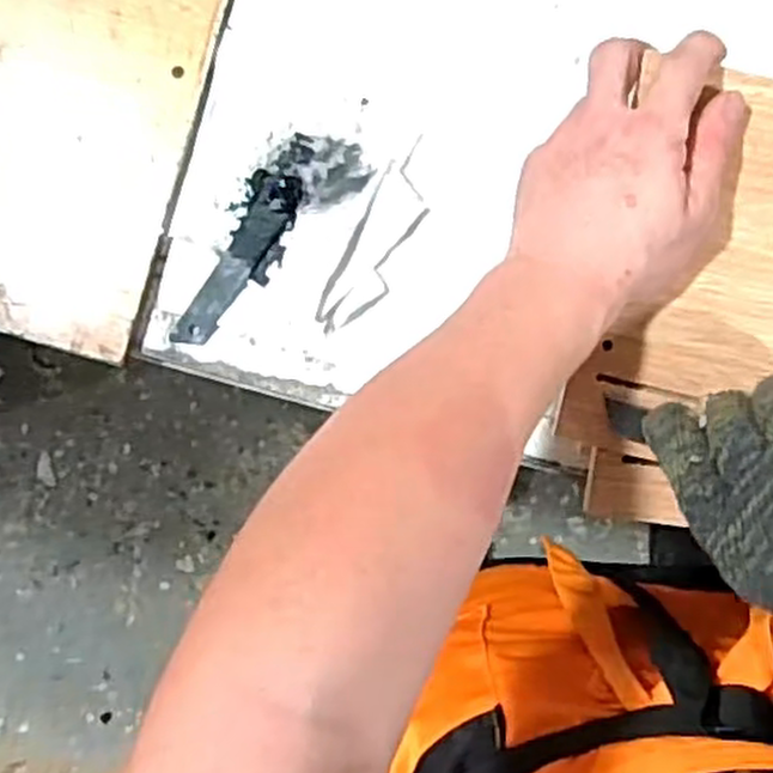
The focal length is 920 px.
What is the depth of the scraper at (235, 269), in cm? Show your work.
Edge pixels: (287, 173), (195, 346)
Physical size ~ 10.2 cm
Size in the image = sqrt((287 - 195)**2 + (346 - 173)**2) = 196 px
Distance from the camera = focal length * physical size / size in the image = 920 * 10.2 / 196 = 47.9 cm
